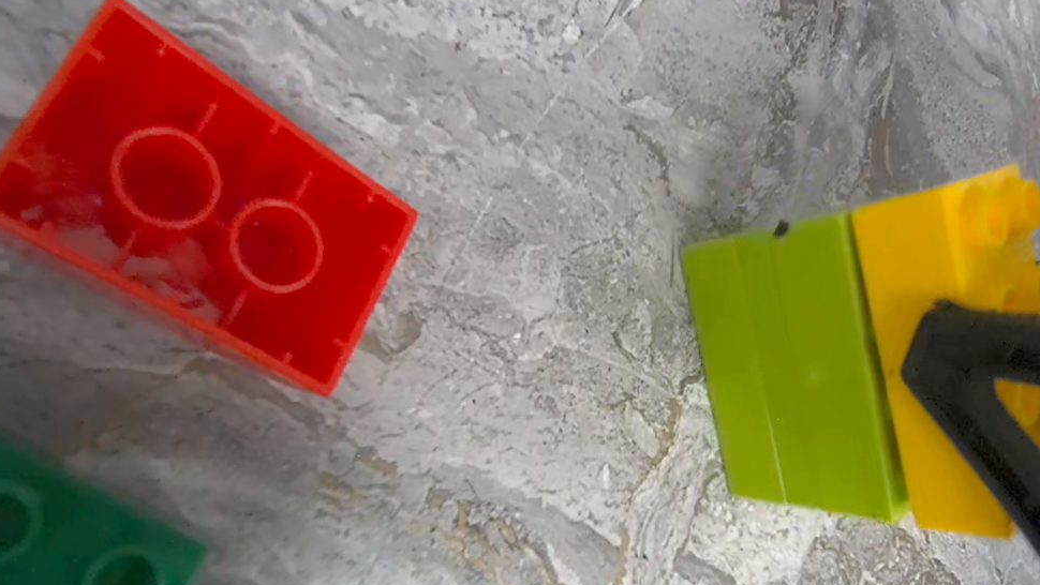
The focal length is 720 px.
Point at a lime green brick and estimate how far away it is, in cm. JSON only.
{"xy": [778, 309], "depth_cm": 16.8}
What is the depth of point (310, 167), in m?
0.109
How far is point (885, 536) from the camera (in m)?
0.234
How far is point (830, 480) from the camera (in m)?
0.169
